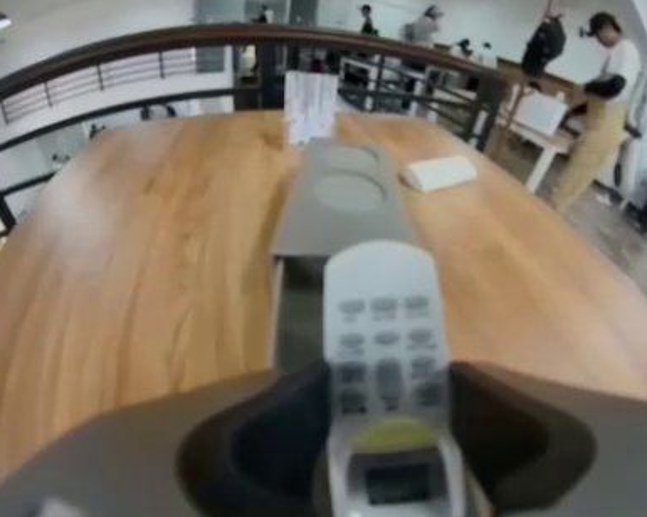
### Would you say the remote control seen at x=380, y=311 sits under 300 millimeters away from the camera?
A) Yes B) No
A

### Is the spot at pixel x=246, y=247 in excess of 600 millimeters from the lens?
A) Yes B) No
B

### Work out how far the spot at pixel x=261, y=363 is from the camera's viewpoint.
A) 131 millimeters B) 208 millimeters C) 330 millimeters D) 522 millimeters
B

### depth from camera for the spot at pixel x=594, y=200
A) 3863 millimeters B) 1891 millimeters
B

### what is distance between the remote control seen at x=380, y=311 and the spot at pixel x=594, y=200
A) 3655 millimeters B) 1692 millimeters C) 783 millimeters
A

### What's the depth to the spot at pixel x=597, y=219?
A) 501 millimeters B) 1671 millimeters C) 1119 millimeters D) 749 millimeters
B

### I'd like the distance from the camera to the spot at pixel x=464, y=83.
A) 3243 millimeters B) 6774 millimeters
A

